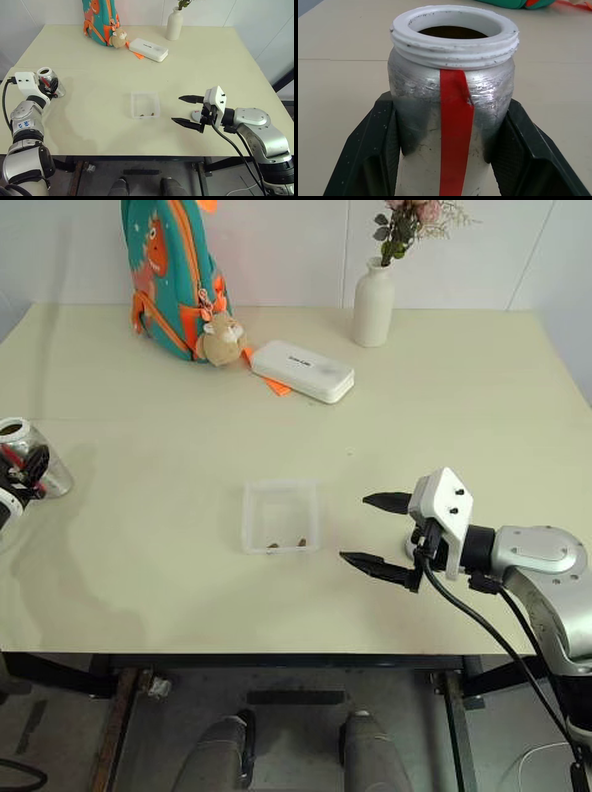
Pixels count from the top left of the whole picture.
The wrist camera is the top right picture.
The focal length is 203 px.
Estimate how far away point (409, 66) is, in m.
0.061
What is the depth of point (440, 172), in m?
0.072
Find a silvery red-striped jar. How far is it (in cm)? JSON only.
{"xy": [453, 107], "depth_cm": 5.8}
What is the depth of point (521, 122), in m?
0.066
